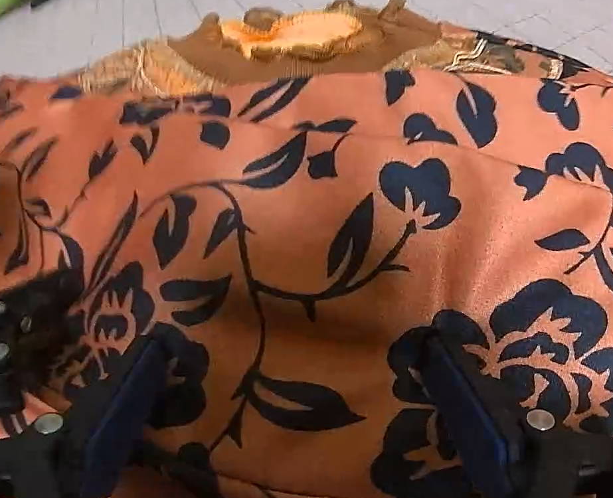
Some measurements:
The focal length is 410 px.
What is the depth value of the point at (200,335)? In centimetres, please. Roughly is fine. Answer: about 12 cm
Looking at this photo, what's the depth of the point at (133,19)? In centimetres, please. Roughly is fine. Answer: about 32 cm
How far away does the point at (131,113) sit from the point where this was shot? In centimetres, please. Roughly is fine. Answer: about 18 cm
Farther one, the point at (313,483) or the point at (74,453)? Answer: the point at (313,483)
